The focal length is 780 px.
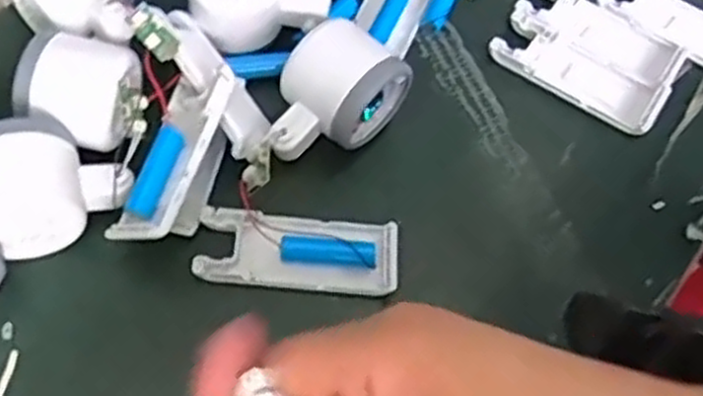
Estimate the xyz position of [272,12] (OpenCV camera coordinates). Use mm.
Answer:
(-46, -108, 451)

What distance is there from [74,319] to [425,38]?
0.273 meters

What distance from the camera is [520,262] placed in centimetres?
44.1

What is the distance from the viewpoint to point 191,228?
414 mm

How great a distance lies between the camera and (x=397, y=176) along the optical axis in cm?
45.8

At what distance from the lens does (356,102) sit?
0.439 metres

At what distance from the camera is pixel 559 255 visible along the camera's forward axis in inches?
17.37

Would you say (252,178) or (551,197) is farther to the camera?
(551,197)

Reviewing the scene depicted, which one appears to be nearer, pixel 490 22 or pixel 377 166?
pixel 377 166

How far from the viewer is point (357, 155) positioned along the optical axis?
1.503 feet

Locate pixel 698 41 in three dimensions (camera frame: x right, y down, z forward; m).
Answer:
(0.221, -0.101, 0.520)

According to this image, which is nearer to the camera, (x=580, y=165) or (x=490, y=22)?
(x=580, y=165)

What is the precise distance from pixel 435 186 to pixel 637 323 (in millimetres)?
159

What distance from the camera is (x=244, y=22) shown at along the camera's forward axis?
1.473 ft

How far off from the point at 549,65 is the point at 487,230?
121 mm

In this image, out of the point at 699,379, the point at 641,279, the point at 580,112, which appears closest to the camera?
the point at 699,379

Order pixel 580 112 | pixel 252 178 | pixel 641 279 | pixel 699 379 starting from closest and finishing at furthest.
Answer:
pixel 699 379 < pixel 252 178 < pixel 641 279 < pixel 580 112

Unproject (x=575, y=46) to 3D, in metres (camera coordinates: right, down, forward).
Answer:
(0.141, -0.096, 0.509)

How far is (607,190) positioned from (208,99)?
0.234 meters

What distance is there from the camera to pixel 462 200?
456 mm

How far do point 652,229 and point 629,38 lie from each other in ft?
0.447

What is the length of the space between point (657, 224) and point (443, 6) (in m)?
0.187

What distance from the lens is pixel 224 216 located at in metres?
0.418
